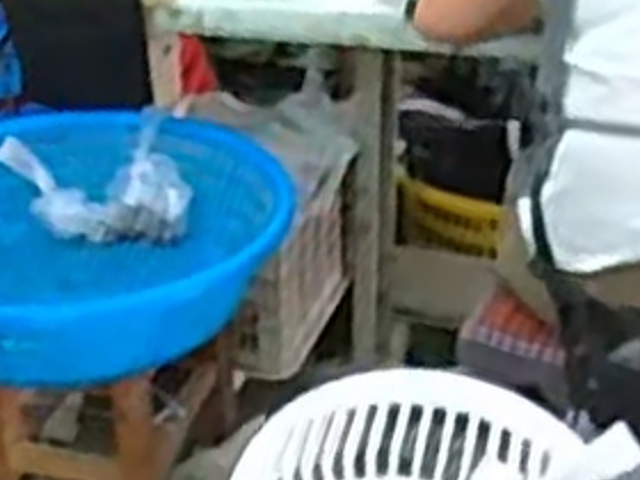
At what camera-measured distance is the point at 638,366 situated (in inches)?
51.90

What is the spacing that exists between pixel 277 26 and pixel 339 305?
510 millimetres

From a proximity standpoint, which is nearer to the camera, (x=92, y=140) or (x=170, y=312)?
(x=170, y=312)

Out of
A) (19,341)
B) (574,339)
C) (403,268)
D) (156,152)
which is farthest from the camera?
(403,268)

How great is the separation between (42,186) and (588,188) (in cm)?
82.8

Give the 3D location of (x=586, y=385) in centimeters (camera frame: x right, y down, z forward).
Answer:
(24.2, 13.3, 133.3)

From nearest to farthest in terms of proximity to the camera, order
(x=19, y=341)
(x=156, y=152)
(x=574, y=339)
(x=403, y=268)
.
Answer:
(x=574, y=339) → (x=19, y=341) → (x=156, y=152) → (x=403, y=268)

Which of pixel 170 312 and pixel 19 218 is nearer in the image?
pixel 170 312

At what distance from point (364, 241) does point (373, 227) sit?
0.03 m

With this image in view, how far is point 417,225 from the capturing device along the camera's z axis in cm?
248.7

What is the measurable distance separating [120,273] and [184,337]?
225 millimetres

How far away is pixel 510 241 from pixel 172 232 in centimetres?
51.8

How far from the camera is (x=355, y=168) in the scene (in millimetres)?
2148

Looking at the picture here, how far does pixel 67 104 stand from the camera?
1.97m

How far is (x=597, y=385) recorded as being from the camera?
1327mm

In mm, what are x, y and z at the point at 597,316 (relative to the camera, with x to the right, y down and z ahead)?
(251, 69, 1324)

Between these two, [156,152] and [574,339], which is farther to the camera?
[156,152]

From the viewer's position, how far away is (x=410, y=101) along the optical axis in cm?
247.3

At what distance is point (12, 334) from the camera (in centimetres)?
153.4

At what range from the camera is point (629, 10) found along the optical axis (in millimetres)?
1314

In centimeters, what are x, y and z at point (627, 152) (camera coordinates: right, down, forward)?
(27.6, -8.0, 131.7)

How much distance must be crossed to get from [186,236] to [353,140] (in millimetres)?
398

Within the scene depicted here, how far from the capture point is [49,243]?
182.6 cm
